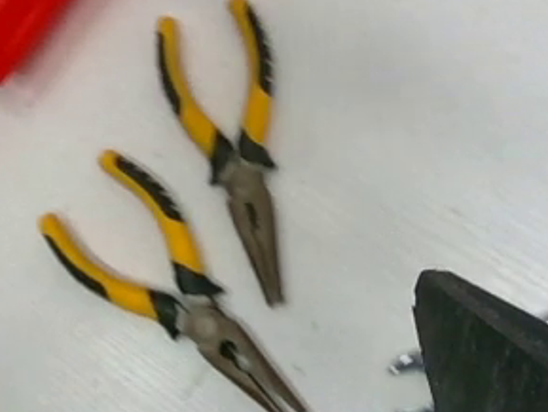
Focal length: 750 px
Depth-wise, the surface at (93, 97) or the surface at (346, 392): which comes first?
the surface at (346, 392)
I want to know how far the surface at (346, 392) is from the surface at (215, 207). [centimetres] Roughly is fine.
~11 cm
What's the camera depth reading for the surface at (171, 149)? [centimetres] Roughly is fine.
~39 cm
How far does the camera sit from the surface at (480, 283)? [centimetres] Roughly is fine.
~35 cm
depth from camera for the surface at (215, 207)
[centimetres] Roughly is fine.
~38 cm
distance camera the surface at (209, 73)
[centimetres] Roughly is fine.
~39 cm
